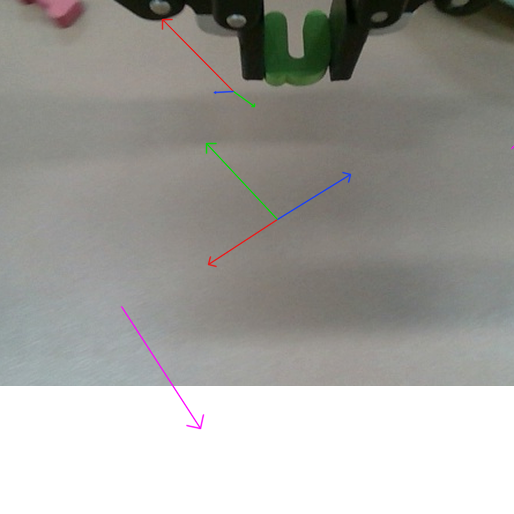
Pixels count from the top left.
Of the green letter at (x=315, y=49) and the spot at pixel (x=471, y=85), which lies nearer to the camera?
the green letter at (x=315, y=49)
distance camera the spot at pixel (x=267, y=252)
205 millimetres
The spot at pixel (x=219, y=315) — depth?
195 millimetres
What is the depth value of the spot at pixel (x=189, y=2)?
121 millimetres
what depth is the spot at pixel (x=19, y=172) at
208 millimetres
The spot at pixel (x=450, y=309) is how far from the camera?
203 millimetres
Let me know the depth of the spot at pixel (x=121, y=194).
209 millimetres
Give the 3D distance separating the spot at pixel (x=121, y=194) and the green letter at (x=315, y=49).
112 millimetres
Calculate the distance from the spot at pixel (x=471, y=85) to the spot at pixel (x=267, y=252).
145 millimetres
